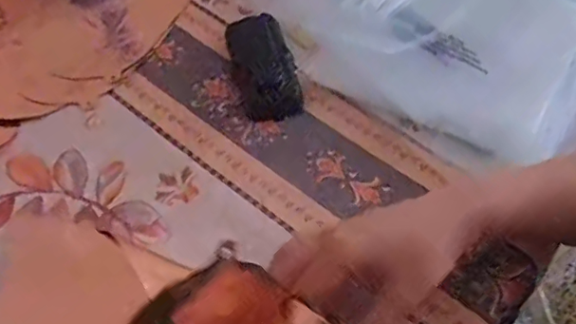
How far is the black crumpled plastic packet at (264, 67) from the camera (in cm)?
47.3
